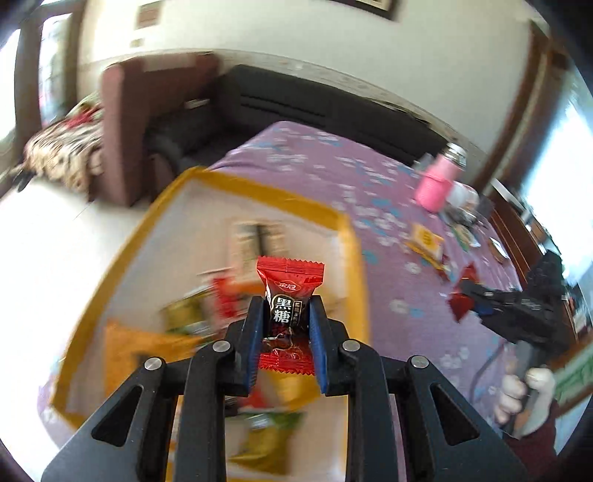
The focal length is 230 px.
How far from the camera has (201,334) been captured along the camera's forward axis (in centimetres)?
15.1

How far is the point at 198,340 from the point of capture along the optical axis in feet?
0.476

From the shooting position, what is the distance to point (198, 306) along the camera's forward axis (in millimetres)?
170

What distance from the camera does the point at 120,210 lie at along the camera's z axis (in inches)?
46.33

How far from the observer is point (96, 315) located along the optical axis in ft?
0.435

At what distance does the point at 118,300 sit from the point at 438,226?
602 millimetres

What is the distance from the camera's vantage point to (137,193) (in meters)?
1.201

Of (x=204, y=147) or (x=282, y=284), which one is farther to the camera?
(x=204, y=147)

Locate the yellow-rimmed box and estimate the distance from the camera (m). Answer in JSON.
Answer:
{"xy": [348, 237], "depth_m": 0.277}

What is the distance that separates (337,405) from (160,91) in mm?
1455

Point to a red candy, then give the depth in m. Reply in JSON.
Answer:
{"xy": [287, 315], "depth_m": 0.113}

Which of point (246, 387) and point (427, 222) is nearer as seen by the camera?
point (246, 387)

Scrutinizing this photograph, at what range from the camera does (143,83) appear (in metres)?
0.770

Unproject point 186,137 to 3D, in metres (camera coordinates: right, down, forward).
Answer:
(-0.534, -0.574, 1.062)

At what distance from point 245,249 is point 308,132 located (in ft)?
1.801

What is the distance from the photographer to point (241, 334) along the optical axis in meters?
0.087

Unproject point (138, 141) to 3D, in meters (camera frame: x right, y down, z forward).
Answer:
(-0.824, -0.574, 0.997)

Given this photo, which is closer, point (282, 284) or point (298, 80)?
point (282, 284)

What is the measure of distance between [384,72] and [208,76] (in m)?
1.273
